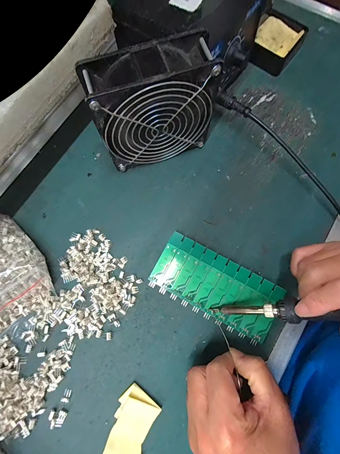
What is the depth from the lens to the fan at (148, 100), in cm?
23.8
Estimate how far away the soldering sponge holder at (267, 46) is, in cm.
32.0
